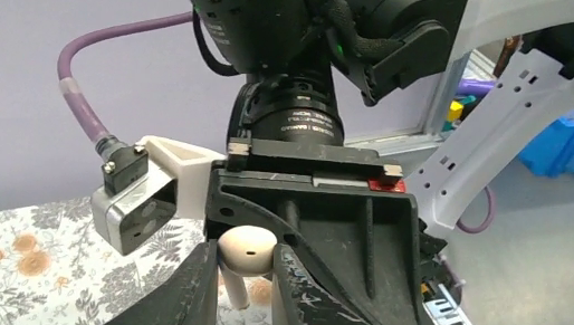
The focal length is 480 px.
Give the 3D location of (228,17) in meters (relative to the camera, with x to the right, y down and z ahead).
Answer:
(-0.030, -0.072, 0.244)

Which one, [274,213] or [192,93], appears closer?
[274,213]

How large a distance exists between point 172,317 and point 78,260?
59.0 centimetres

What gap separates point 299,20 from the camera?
0.261 metres

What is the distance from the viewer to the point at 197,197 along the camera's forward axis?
0.846ft

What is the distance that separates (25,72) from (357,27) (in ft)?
1.573

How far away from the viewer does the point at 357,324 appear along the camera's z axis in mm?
85

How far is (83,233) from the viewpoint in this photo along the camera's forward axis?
2.111ft

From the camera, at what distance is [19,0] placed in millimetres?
545

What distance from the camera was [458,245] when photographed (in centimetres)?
69.3

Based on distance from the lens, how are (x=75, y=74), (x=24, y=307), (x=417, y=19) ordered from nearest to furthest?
1. (x=417, y=19)
2. (x=24, y=307)
3. (x=75, y=74)

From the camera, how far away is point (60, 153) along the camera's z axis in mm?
682

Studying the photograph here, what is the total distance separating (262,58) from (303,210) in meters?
0.089

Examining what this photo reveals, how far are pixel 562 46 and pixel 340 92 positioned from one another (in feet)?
1.295

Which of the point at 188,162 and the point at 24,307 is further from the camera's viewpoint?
the point at 24,307

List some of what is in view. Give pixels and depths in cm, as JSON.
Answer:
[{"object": "earbud", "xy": [244, 252], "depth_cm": 13.2}]

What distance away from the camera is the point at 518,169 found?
0.842 metres

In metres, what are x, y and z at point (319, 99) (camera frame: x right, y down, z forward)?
(0.018, -0.035, 0.281)
